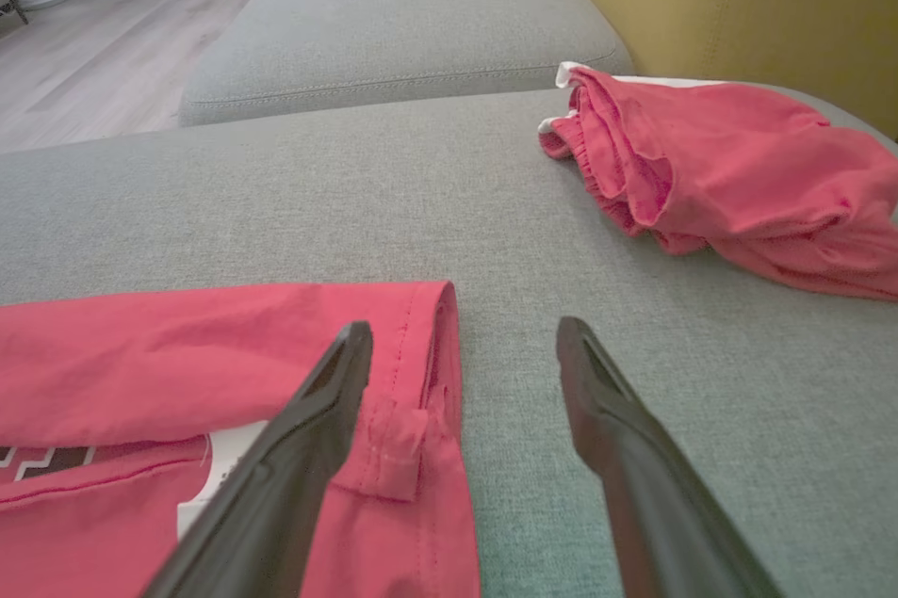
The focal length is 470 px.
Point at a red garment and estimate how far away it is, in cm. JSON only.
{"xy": [722, 168], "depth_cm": 20.6}
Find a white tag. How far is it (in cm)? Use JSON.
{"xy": [232, 441], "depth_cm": 15.9}
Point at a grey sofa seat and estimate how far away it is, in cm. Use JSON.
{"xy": [412, 8], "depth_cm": 57.8}
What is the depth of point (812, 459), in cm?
16.0
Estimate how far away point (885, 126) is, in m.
0.534
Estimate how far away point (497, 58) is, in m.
0.515
